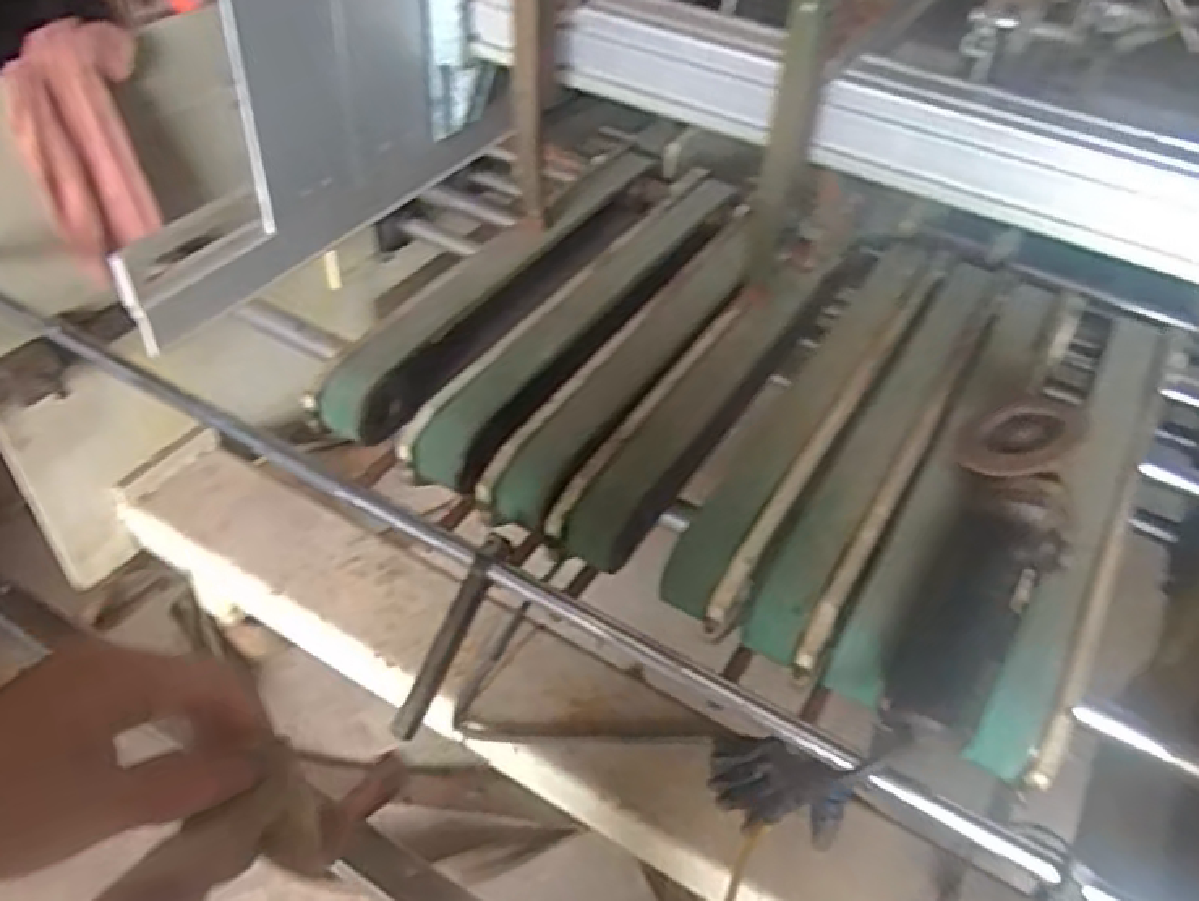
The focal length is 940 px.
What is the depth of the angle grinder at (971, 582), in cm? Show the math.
Opposite edges: (1048, 398), (932, 729)
True span ≈ 25.1 cm
Apparent span = √((1048 − 932)² + (729 − 398)²) = 351 px
Depth = focal length × true span ÷ apparent span = 940 × 25.1 ÷ 351 = 67.2 cm
